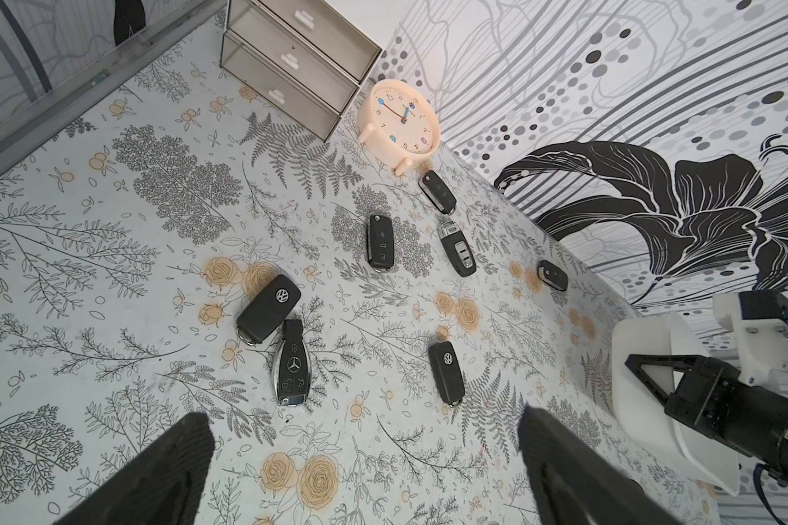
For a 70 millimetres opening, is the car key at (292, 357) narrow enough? yes
